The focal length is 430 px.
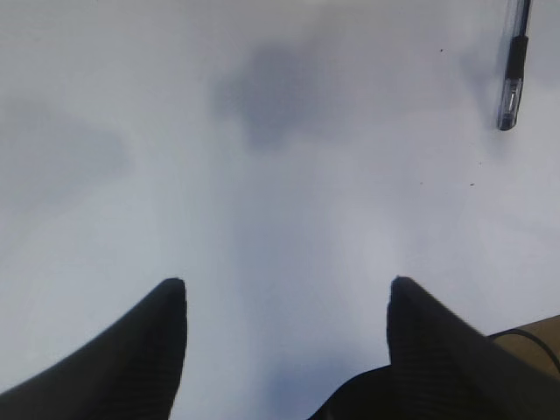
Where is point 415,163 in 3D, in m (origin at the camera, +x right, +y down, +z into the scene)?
(0.095, -0.023, 0.307)

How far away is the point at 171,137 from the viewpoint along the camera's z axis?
269 mm

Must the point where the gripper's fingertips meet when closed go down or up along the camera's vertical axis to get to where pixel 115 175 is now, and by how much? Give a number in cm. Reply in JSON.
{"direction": "up", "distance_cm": 4.4}

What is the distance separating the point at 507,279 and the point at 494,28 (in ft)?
0.610

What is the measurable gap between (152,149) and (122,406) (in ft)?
0.680

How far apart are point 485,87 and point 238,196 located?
196 millimetres

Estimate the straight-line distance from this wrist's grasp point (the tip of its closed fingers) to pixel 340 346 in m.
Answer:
0.200

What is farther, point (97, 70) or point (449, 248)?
point (449, 248)

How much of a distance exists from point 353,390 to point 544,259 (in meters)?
0.179

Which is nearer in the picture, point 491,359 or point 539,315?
point 491,359

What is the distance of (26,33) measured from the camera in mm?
248

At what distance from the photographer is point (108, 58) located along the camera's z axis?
25.8cm

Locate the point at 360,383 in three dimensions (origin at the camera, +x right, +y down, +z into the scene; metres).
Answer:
(0.056, 0.133, 0.307)

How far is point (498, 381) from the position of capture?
72 mm

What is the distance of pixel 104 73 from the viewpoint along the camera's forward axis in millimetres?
258

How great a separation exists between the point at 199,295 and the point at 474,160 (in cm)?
21.8

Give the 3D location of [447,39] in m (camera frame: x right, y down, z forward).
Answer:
(0.118, -0.110, 0.306)

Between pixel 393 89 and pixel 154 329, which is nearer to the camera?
pixel 154 329

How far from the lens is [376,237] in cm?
30.3

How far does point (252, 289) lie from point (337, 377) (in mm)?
89

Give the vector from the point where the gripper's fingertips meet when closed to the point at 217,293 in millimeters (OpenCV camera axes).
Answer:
(-44, 32, 160)

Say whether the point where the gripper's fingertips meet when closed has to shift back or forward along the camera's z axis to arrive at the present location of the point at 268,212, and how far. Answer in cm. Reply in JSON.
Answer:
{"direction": "forward", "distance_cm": 16.4}

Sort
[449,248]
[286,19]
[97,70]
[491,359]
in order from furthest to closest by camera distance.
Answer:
[449,248] > [286,19] > [97,70] > [491,359]

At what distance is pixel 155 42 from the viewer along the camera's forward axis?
0.264 meters

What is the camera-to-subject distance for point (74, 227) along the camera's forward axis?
0.260m

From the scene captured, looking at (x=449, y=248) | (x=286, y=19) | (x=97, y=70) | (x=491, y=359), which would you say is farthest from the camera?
(x=449, y=248)

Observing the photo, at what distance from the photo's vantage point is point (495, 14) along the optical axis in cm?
31.4
